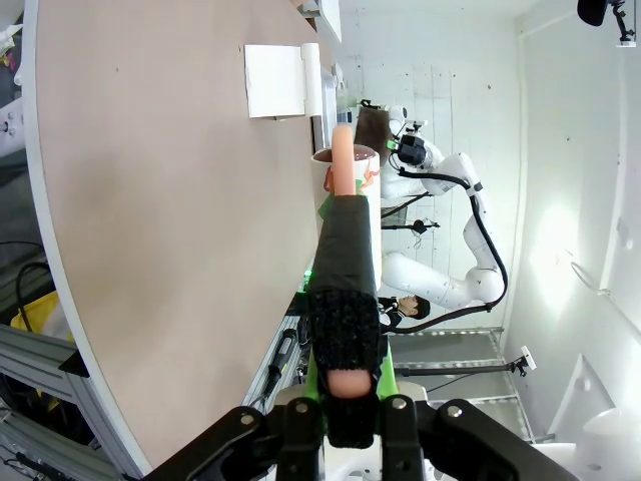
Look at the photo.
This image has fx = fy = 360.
I'd like the distance from the camera to pixel (534, 158).
[a] 5.54m [b] 1.84m [c] 9.59m [d] 3.20m
d
i need the depth for pixel (444, 248)
[a] 3.96m [b] 1.82m
a
Range to pixel (548, 395)?
[a] 17.99m [b] 9.52m [c] 2.67m [d] 5.04m
c
What depth does the camera see pixel (303, 138) at?
[a] 1.33m [b] 0.79m
b
